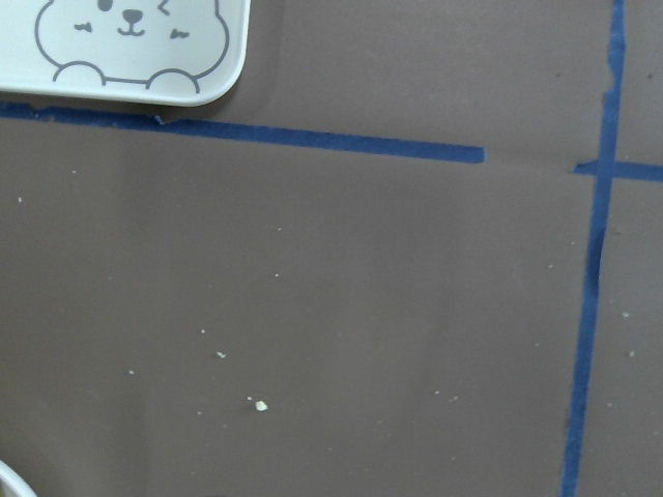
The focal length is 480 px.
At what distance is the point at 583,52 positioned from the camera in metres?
0.287

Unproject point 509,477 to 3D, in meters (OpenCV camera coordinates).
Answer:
(0.105, 0.138, 0.286)

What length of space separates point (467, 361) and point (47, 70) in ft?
1.007

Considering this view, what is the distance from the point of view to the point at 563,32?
0.287m

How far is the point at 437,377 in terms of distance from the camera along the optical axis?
28.6 centimetres

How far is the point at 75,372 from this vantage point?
0.288 meters

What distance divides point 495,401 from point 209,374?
0.563 feet

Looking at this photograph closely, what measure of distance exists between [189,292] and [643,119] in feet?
0.958

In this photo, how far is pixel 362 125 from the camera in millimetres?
288

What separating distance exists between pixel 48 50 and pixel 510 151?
284 millimetres

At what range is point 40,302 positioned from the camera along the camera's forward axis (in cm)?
28.8

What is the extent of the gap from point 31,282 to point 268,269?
144 mm

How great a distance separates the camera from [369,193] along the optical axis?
287mm

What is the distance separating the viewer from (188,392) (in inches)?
11.30

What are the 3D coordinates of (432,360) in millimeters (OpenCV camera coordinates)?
(60, 68, 286)

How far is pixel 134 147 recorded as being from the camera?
28.8cm

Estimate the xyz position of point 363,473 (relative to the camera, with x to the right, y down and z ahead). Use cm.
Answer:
(1.8, 13.6, 28.6)

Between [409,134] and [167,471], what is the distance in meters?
0.249
